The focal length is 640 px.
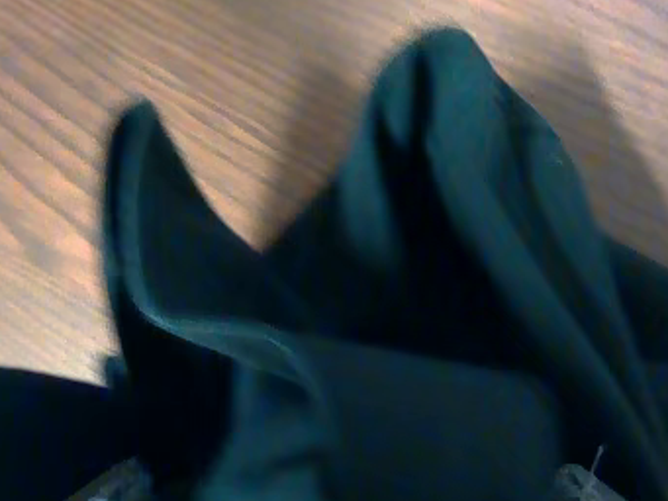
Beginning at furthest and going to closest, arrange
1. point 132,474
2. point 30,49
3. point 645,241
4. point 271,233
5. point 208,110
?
point 30,49 > point 208,110 > point 271,233 > point 645,241 > point 132,474

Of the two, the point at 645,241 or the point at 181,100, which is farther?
the point at 181,100

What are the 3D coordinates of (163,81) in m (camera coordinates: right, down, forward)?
(-0.073, -0.073, 0.280)

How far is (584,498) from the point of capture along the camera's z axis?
0.267 feet

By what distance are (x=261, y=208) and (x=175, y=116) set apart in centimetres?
5.8

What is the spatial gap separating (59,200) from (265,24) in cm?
11.6

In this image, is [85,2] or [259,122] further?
[85,2]

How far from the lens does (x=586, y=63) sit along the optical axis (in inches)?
9.66

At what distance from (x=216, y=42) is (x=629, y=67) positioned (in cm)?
16.9

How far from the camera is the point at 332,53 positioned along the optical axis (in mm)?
268

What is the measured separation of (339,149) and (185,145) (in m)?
0.066

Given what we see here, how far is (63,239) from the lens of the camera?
0.269m

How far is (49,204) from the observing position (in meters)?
0.275

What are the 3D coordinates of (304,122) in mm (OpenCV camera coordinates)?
(-12, -52, 262)

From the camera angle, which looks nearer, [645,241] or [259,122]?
[645,241]

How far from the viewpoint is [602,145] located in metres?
0.236

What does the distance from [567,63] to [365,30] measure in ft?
0.270

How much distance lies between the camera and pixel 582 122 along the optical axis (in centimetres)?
24.0

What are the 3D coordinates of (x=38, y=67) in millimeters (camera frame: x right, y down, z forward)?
(-134, -83, 295)

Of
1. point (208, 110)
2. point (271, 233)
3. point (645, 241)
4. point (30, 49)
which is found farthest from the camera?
point (30, 49)

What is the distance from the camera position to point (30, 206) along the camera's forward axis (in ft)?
0.907

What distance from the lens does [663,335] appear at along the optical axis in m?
0.211

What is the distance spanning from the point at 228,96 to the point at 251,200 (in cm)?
4.8
